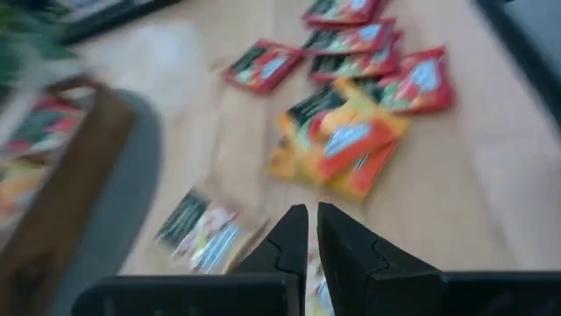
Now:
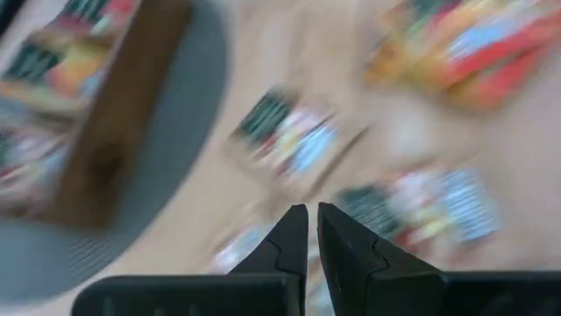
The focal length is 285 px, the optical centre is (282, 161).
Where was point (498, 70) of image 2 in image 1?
[363, 161]
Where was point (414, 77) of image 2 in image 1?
[303, 171]
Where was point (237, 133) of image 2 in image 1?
[160, 234]
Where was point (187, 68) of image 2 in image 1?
[124, 174]
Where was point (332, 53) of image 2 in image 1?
[243, 152]
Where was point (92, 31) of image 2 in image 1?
[36, 150]
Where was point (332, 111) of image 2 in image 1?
[241, 206]
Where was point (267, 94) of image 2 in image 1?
[189, 192]
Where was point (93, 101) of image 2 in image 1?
[20, 220]
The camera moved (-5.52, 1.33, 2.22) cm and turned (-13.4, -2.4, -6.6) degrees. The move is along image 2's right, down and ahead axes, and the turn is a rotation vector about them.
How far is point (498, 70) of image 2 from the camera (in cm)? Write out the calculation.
In image 1: (363, 161)
Lens distortion: small
Corrected for the turn = (363, 161) rotated by (13.4, 2.4, 6.6) degrees = (382, 103)
Shift in x = 382 − 498 = -116 px
Pixels from centre = 382 − 282 = 100 px
Depth = (focal length × move right − pixels from centre × move ahead) ÷ shift = (285 × (-5.52) − 100 × 2.22) ÷ (-116) = (-1573.2 − 222) ÷ (-116) = -1795.2 ÷ (-116) = 15.5 cm
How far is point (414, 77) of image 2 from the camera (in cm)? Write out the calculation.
In image 1: (303, 171)
Lens distortion: small
Corrected for the turn = (303, 171) rotated by (13.4, 2.4, 6.6) degrees = (318, 107)
Shift in x = 318 − 414 = -96 px
Pixels from centre = 318 − 282 = 36 px
Depth = (focal length × move right − pixels from centre × move ahead) ÷ shift = (285 × (-5.52) − 36 × 2.22) ÷ (-96) = (-1573.2 − 79.92) ÷ (-96) = -1653.12 ÷ (-96) = 17.2 cm
